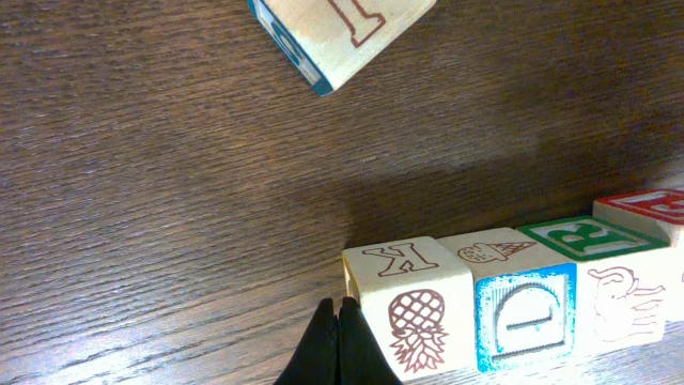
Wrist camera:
farther one between the spot at (557,76) and the spot at (317,317)	spot at (557,76)
the spot at (501,264) distance from viewpoint (cm)	9.8
lens-to-spot at (254,97) distance (cm)	10.1
the spot at (24,256) depth (cm)	10.1
estimated depth of the spot at (496,253) (cm)	10.3
lens-to-spot at (285,263) distance (cm)	11.4
dist the spot at (501,264) to the spot at (254,97) (cm)	8.5
